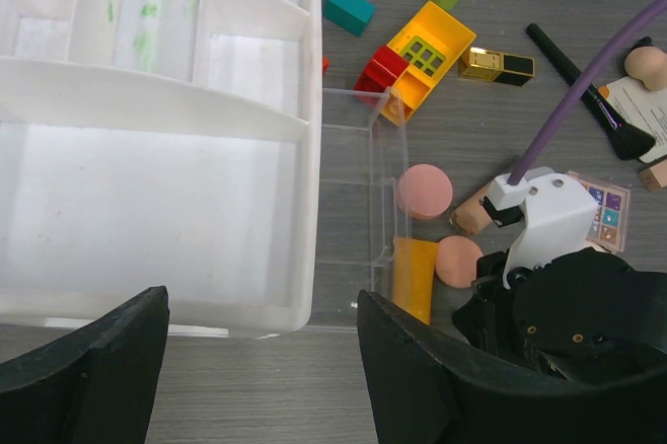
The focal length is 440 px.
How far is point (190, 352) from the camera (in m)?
0.40
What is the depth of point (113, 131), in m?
0.22
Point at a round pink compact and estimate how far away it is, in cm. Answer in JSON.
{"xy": [425, 190], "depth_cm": 43.8}
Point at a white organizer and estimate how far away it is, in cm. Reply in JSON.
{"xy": [87, 166], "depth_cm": 21.6}
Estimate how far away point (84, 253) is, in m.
0.20
